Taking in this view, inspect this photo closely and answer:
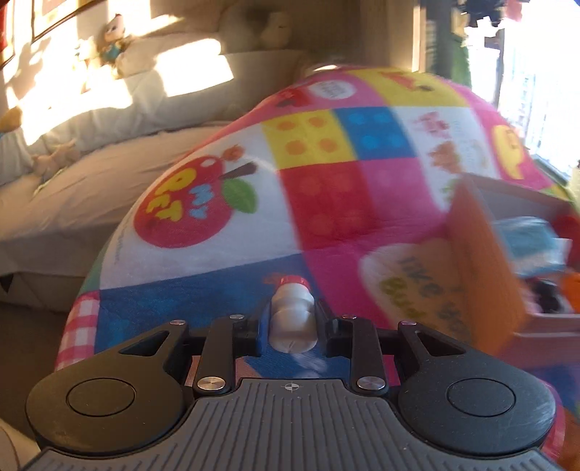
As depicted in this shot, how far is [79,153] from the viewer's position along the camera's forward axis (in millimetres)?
870

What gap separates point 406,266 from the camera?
0.236 metres

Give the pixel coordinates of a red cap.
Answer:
[295,280]

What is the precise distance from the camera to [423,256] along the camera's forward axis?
0.805 ft

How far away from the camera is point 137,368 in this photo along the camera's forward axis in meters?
0.061

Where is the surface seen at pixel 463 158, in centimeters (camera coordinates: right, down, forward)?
(27.1, -12.7, 35.0)

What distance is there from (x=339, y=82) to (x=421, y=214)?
26.0 cm

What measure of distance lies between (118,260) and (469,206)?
335 mm

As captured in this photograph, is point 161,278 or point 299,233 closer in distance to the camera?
point 161,278

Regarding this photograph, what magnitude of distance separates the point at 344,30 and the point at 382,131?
2.976 ft

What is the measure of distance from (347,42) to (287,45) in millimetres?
246

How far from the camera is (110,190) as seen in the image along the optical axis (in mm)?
562

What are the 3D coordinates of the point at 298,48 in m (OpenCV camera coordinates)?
(0.031, -0.776, 0.909)

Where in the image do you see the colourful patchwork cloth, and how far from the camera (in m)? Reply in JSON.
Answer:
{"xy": [326, 203], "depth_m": 0.282}

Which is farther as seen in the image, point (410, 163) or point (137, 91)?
point (137, 91)

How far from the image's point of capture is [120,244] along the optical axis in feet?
0.765

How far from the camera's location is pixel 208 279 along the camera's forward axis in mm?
228

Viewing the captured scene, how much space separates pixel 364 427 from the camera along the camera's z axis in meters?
0.046

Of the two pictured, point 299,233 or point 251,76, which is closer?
point 299,233

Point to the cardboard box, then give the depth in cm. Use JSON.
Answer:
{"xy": [482, 261], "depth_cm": 18.2}
